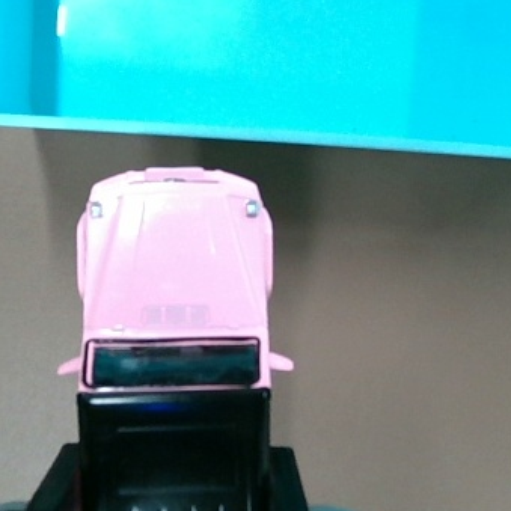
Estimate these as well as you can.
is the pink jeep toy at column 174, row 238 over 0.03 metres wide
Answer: Yes.
